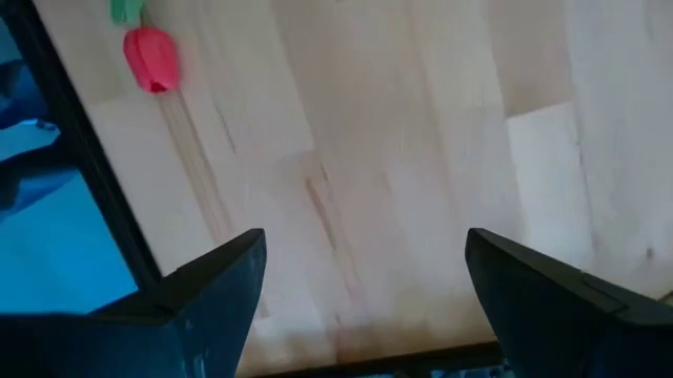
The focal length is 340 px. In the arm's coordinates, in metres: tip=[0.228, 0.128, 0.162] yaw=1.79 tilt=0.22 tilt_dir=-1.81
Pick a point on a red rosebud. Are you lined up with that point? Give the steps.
Red rosebud: at (150, 58)
Where the gripper would land: (391, 154)
Gap right in the picture ≈ -0.177 m
Gap up in the picture ≈ 0.071 m
Picture right, in the arm's axes = (cos(yaw), sin(yaw)) = (cos(1.79), sin(1.79)) = (-0.217, 0.976)
Picture up, in the arm's axes = (-sin(yaw), cos(yaw)) = (-0.976, -0.217)
Move = gap right * picture right + gap up * picture up = -0.177 * (-0.217, 0.976) + 0.071 * (-0.976, -0.217) = (-0.031, -0.188) m
Target = tip + move = (0.228, 0.128) + (-0.031, -0.188) = (0.197, -0.060) m
Distance to move = sqrt((-0.031)^2 + (-0.188)^2) = 0.191 m
Lined up (within 0.02 m)? 0.191 >= 0.02, so no
